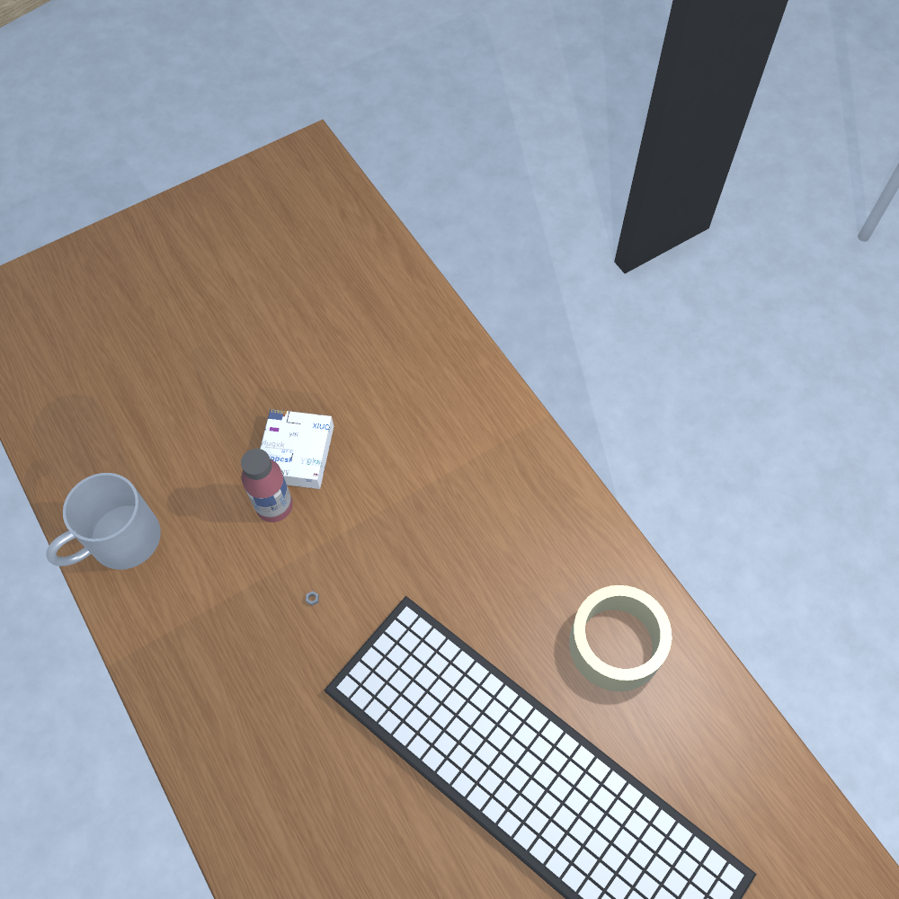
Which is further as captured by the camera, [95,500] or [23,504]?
[23,504]

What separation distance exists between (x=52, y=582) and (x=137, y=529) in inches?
45.49

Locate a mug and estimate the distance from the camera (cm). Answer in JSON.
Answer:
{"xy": [104, 517], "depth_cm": 109.4}

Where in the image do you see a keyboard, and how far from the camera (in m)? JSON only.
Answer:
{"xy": [526, 770], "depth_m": 0.953}

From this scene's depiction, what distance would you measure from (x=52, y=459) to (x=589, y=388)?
4.487 ft

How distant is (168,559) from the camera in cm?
107.5

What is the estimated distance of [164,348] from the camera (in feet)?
3.939

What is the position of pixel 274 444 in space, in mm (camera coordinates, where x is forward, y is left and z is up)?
(1108, 200, 6)

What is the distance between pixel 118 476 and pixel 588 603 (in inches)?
20.14

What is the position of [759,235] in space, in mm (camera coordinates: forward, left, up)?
(2435, -778, 536)

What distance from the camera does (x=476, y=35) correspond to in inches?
109.15

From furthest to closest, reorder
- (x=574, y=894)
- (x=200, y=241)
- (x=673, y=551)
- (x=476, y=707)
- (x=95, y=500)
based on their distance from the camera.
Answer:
(x=673, y=551)
(x=200, y=241)
(x=95, y=500)
(x=476, y=707)
(x=574, y=894)

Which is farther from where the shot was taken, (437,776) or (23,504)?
(23,504)

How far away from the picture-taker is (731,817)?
94.7cm

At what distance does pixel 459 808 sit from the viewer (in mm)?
953

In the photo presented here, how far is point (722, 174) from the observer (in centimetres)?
225.7

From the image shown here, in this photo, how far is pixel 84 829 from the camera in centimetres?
182.1

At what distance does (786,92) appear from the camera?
2658mm

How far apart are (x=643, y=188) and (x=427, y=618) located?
1.398m
